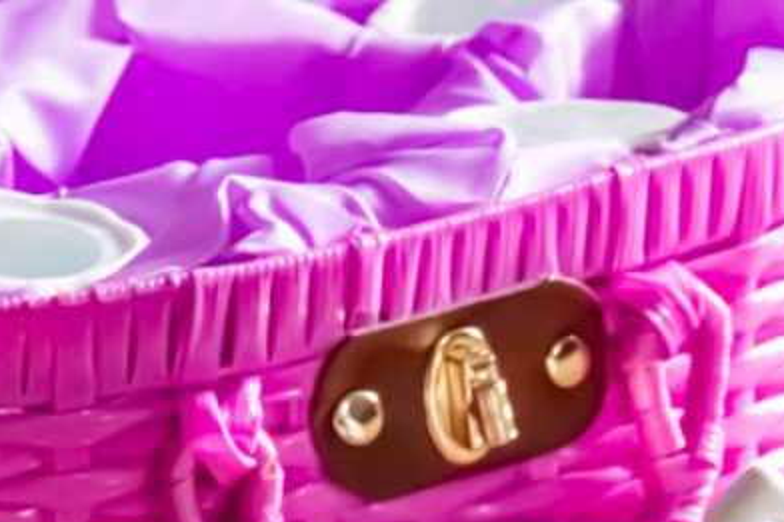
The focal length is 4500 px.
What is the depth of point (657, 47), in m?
1.014
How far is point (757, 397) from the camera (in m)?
0.965
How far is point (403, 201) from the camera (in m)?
0.894
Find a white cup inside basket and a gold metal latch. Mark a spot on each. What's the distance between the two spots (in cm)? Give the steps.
White cup inside basket: pixel (13, 241), depth ~ 91.4 cm
Gold metal latch: pixel (467, 399), depth ~ 90.6 cm
Difference in the image plane ~ 9.8 cm
Depth difference = 91.4 - 90.6 = 0.8 cm
Distance = sqrt(difference in the image plane**2 + depth difference**2) = sqrt(9.8**2 + 0.8**2) = 9.8 cm
